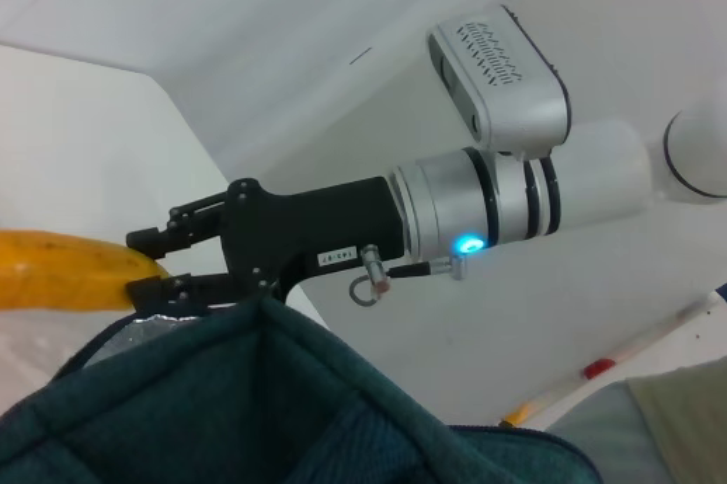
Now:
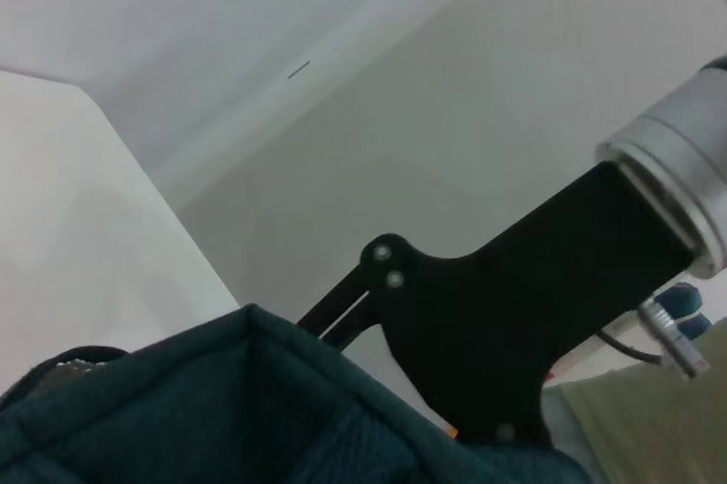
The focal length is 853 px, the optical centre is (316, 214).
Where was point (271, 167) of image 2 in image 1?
[332, 151]
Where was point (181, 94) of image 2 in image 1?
[245, 80]
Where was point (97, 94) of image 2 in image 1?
[165, 81]
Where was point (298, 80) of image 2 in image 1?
[359, 65]
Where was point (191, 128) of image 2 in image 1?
[254, 113]
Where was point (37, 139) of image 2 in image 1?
[109, 127]
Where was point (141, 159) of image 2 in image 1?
[205, 143]
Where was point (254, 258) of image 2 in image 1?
hidden
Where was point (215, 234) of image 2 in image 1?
hidden
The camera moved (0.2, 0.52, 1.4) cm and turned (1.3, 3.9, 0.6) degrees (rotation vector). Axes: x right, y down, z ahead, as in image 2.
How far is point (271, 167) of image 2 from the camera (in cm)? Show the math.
Same point in image 1: (332, 151)
Lens distortion: small
Without the rotation = (332, 151) rotated by (-1.3, -3.9, -0.6) degrees = (273, 171)
Disparity in y = 171 - 167 = 4 px, too small to triangulate
Depth by eye ≈ 161.4 cm
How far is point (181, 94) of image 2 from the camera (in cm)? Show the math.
Same point in image 1: (245, 80)
Lens distortion: small
Without the rotation = (245, 80) rotated by (-1.3, -3.9, -0.6) degrees = (185, 100)
Disparity in y = 100 - 94 = 6 px, too small to triangulate
Depth by eye ≈ 103.7 cm
